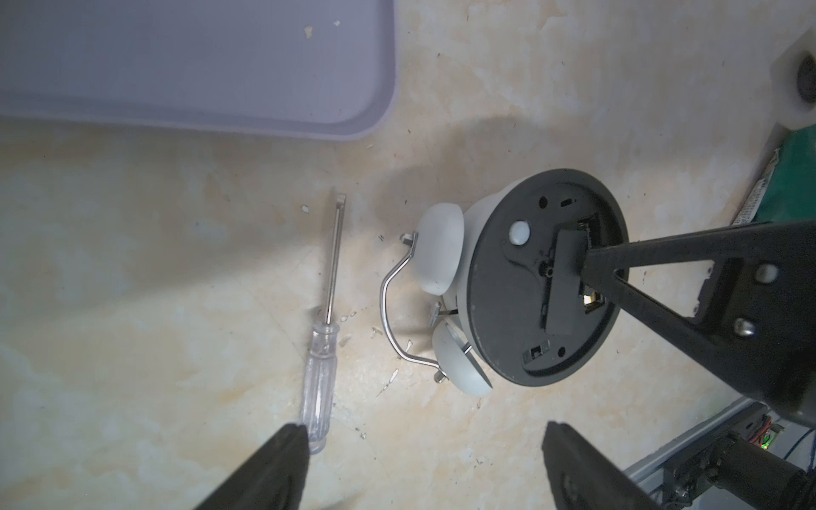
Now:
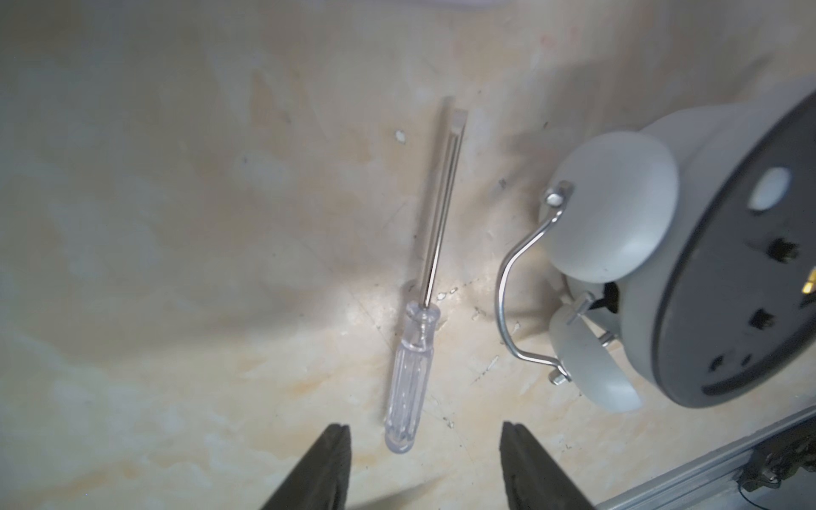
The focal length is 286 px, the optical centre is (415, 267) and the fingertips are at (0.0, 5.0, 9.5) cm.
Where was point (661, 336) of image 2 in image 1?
[473, 323]
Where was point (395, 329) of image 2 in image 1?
[308, 345]
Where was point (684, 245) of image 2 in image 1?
[470, 262]
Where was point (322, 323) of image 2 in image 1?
[248, 340]
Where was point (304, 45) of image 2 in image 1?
[241, 159]
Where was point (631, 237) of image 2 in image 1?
[443, 260]
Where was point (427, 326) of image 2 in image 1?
[329, 336]
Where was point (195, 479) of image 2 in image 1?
[122, 489]
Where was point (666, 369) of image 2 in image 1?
[486, 348]
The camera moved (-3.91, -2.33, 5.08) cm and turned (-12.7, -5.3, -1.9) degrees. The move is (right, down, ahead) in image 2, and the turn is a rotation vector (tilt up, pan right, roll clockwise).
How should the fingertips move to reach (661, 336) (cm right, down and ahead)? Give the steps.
In image 1: (473, 323)
Lens distortion: small
With the camera's turn undone = (473, 323) rotated by (12.7, 5.3, 1.9) degrees = (499, 262)
Disparity in x = 499 - 661 = -162 px
Pixels from centre = 499 - 415 = 84 px
Depth = (focal length · move right - pixels from centre · move ahead) / disparity = (286 · (-3.91) - 84 · 5.08) / (-162) = (-1118.26 - 426.72) / (-162) = -1544.98 / (-162) = 9.5 cm
Right of the camera ≈ 8.1 cm
Down from the camera ≈ 2.1 cm
Offset = (right, down, depth) - fingertips = (8.1, 2.1, 9.5) - (0.0, 5.0, 9.5) = (8.1, -2.9, 0.0) cm
Between the fingers? no
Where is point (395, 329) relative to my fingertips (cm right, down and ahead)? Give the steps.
In image 1: (308, 345)
Lens distortion: small
With the camera's turn undone = (308, 345) rotated by (12.7, 5.3, 1.9) degrees = (339, 276)
Disparity in x = 339 - 395 = -56 px
Pixels from centre = 339 - 415 = -76 px
Depth = (focal length · move right - pixels from centre · move ahead) / disparity = (286 · (-3.91) - (-76) · 5.08) / (-56) = (-1118.26 - (-386.08)) / (-56) = -732.18 / (-56) = 13.1 cm
Right of the camera = (x - centre x) · depth / focal length = (395 - 415) · 13.1 / 286 = -0.9 cm
Down from the camera = (y - centre y) · depth / focal length = (329 - 267) · 13.1 / 286 = 2.8 cm
Offset = (right, down, depth) - fingertips = (-0.9, 2.8, 13.1) - (0.0, 5.0, 9.5) = (-0.9, -2.2, 3.6) cm
Between the fingers? no
